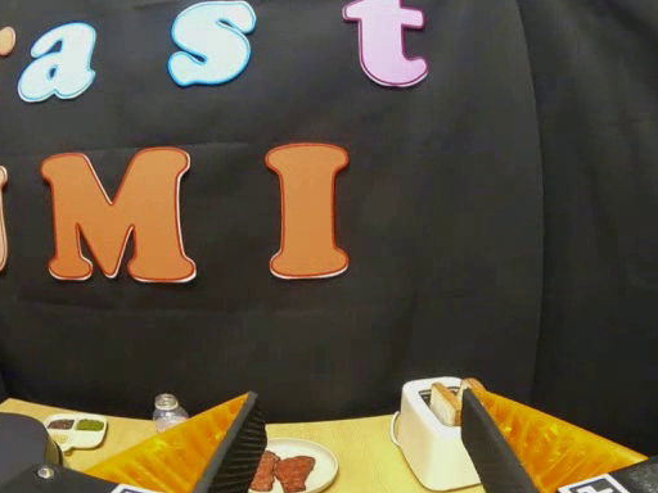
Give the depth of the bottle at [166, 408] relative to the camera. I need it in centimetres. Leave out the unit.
61.1

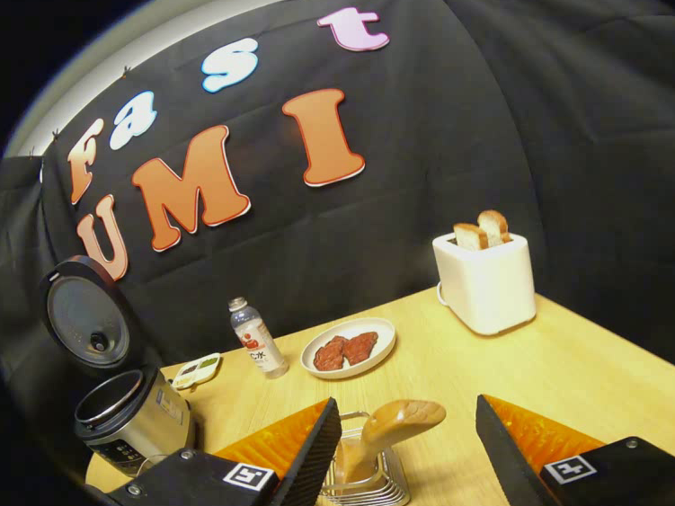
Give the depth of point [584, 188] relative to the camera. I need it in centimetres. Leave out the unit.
50.4

